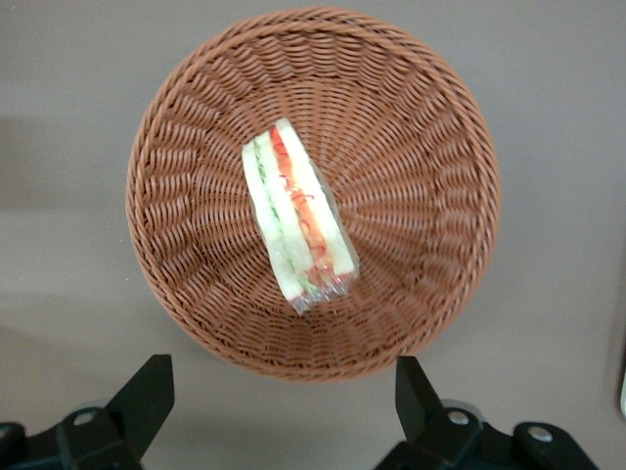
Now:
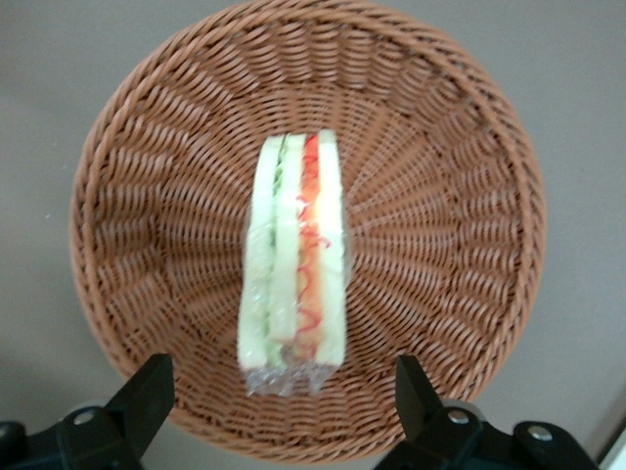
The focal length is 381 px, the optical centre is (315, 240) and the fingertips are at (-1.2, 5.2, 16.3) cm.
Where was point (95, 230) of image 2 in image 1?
[161, 268]
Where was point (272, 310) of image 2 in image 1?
[290, 255]
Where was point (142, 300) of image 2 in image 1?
[215, 304]
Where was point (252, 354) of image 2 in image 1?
[291, 289]
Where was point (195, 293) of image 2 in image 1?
[250, 284]
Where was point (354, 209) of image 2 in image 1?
[344, 172]
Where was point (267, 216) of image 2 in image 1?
[264, 199]
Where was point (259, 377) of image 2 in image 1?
[302, 302]
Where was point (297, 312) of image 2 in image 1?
[309, 250]
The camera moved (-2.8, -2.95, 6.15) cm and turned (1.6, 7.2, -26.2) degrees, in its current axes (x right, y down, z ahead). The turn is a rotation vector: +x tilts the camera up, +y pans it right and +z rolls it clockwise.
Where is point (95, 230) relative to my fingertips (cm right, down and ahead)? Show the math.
Same point in image 1: (161, 268)
Lens distortion: small
Without the rotation = (161, 268) rotated by (-1.6, -7.2, 26.2) degrees = (105, 194)
Parallax in y = 194 - 230 = -36 px
Pixels from centre = 194 - 240 = -46 px
Depth = (focal length · move down - pixels from centre · move ahead) / parallax = (381 · (-2.95) - (-46) · 6.15) / (-36) = (-1123.95 - (-282.9)) / (-36) = -841.05 / (-36) = 23.4 cm
Right of the camera = (x - centre x) · depth / focal length = (95 - 315) · 23.4 / 381 = -13.5 cm
Down from the camera = (y - centre y) · depth / focal length = (230 - 240) · 23.4 / 381 = -0.6 cm
Offset = (right, down, depth) - fingertips = (-13.5, -0.6, 23.4) - (-1.2, 5.2, 16.3) = (-12.3, -5.8, 7.1) cm
Is that point where the fingertips would close? no
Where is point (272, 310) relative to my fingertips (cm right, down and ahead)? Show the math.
Same point in image 1: (290, 255)
Lens distortion: small
Without the rotation = (290, 255) rotated by (-1.6, -7.2, 26.2) degrees = (236, 242)
Parallax in y = 242 - 310 = -68 px
Pixels from centre = 242 - 240 = 2 px
Depth = (focal length · move down - pixels from centre · move ahead) / parallax = (381 · (-2.95) - 2 · 6.15) / (-68) = (-1123.95 - 12.3) / (-68) = -1136.25 / (-68) = 16.7 cm
Right of the camera = (x - centre x) · depth / focal length = (272 - 315) · 16.7 / 381 = -1.9 cm
Down from the camera = (y - centre y) · depth / focal length = (310 - 240) · 16.7 / 381 = 3.1 cm
Offset = (right, down, depth) - fingertips = (-1.9, 3.1, 16.7) - (-1.2, 5.2, 16.3) = (-0.7, -2.1, 0.4) cm
Is that point where the fingertips would close? no
